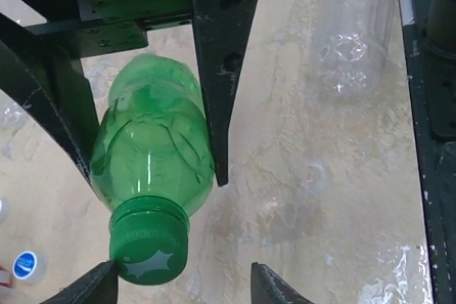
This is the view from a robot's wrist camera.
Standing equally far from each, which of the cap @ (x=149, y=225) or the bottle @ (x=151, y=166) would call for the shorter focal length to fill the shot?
The bottle.
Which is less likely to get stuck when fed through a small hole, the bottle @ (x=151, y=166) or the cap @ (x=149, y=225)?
The cap.
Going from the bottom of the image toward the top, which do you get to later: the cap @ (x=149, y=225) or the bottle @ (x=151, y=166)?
The bottle.
